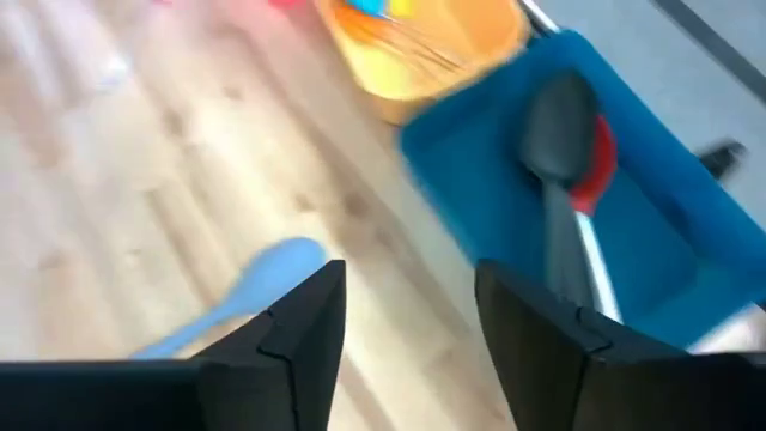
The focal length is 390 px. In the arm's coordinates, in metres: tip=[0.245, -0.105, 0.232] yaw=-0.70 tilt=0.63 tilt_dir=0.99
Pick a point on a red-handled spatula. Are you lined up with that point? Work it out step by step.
Red-handled spatula: at (595, 180)
Spot straight below the gripper: (416, 308)
Gap right in the picture ≈ 0.158 m
Gap up in the picture ≈ 0.107 m
Picture right, in the arm's axes = (cos(yaw), sin(yaw)) = (cos(-0.70), sin(-0.70)) = (0.765, -0.644)
Picture up, in the arm's axes = (-sin(yaw), cos(yaw)) = (0.644, 0.765)
Move = gap right × picture right + gap up × picture up = 0.158 × (0.765, -0.644) + 0.107 × (0.644, 0.765) = (0.190, -0.020) m
Target = tip + move = (0.245, -0.105) + (0.190, -0.020) = (0.435, -0.125) m
Distance to move = √(0.190² + (-0.020)²) = 0.191 m
Lined up (within 0.02 m)? 0.191 ≥ 0.02, so no
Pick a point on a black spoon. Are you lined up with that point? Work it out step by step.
Black spoon: at (560, 132)
Spot straight below the gripper: (416, 308)
Gap right in the picture ≈ 0.127 m
Gap up in the picture ≈ 0.145 m
Picture right, in the arm's axes = (cos(yaw), sin(yaw)) = (cos(-0.70), sin(-0.70)) = (0.765, -0.644)
Picture up, in the arm's axes = (-sin(yaw), cos(yaw)) = (0.644, 0.765)
Move = gap right × picture right + gap up × picture up = 0.127 × (0.765, -0.644) + 0.145 × (0.644, 0.765) = (0.191, 0.029) m
Target = tip + move = (0.245, -0.105) + (0.191, 0.029) = (0.436, -0.076) m
Distance to move = √(0.191² + 0.029²) = 0.193 m
Lined up (within 0.02 m)? 0.193 ≥ 0.02, so no
